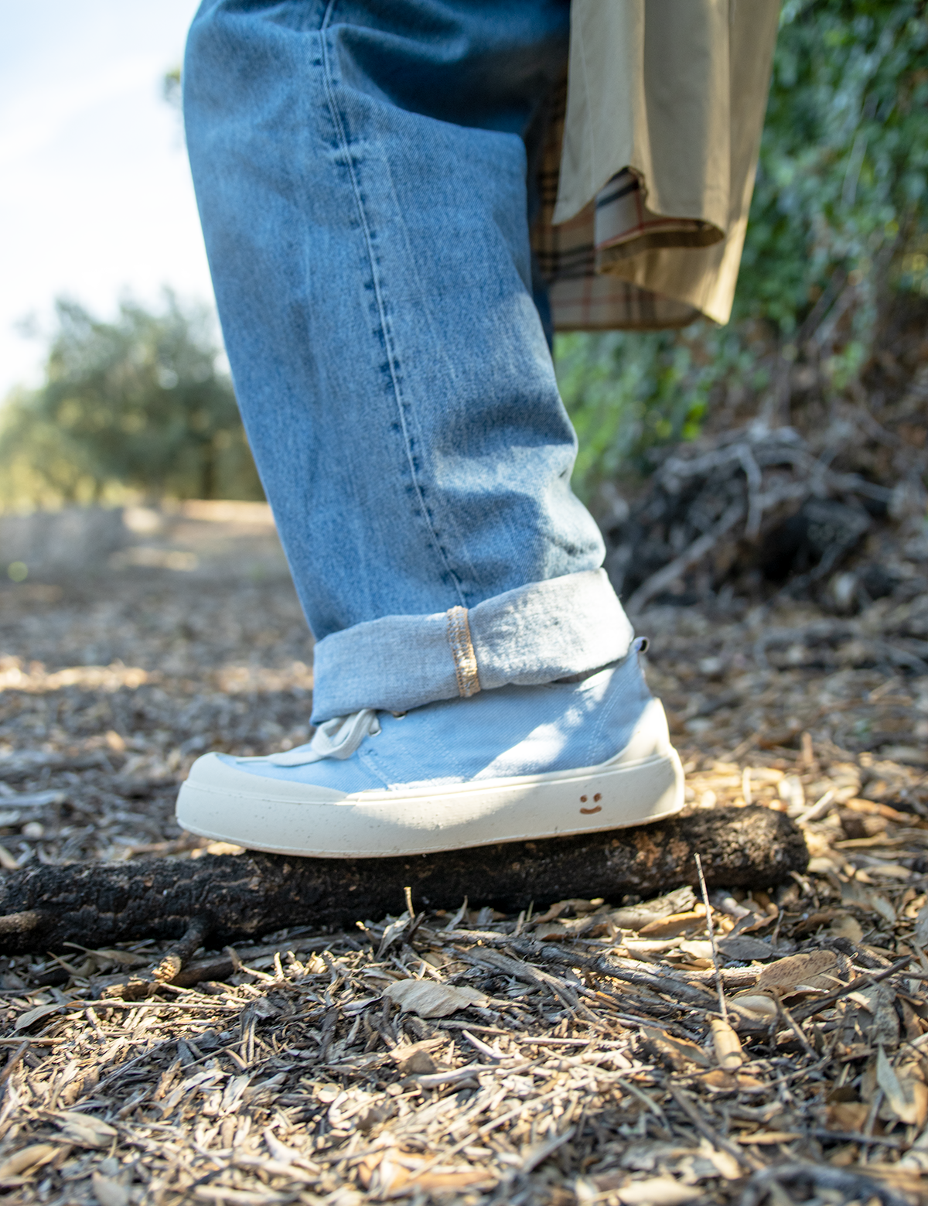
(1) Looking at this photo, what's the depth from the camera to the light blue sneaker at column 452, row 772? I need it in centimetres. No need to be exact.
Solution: 60
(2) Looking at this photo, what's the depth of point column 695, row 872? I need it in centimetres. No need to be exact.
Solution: 64
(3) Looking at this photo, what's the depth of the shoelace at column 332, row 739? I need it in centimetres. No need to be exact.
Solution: 63
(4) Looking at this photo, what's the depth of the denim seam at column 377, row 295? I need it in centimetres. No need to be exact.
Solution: 60
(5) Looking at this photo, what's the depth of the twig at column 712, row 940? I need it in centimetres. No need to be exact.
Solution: 51
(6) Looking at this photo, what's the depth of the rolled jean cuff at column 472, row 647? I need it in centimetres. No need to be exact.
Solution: 60
